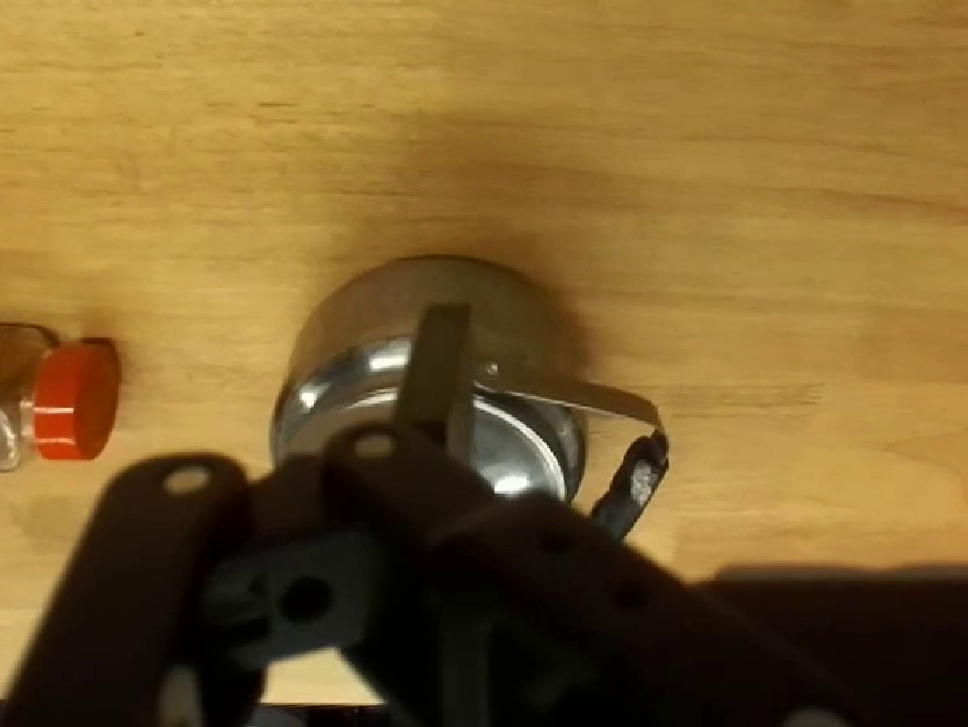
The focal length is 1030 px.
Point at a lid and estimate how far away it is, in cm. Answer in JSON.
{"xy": [77, 374], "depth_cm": 37.8}
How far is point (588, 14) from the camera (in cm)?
33.9
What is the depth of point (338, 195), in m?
0.373
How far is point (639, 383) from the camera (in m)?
0.423
